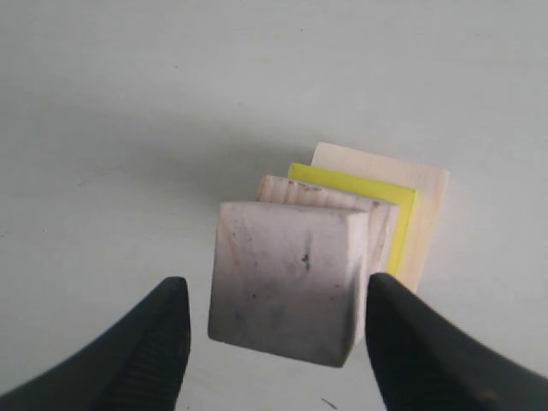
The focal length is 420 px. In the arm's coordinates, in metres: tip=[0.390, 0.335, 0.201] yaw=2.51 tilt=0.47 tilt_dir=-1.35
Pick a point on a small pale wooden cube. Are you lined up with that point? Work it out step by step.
Small pale wooden cube: pixel (288, 267)
Spot straight below the gripper: (278, 307)
Error right in the image ≈ 0.003 m
Error up in the image ≈ 0.012 m
Image right, in the arm's axes = (cos(yaw), sin(yaw)) = (cos(2.51), sin(2.51)) = (-0.807, 0.590)
Image up, in the arm's axes = (-sin(yaw), cos(yaw)) = (-0.590, -0.807)
Move = error right * image right + error up * image up = 0.003 * (-0.807, 0.590) + 0.012 * (-0.590, -0.807) = (-0.010, -0.008) m
Goal = tip + move = (0.390, 0.335) + (-0.010, -0.008) = (0.380, 0.327) m
Length of the move = sqrt((-0.010)^2 + (-0.008)^2) = 0.013 m
Lined up (within 0.02 m)? 0.013 < 0.02, so yes
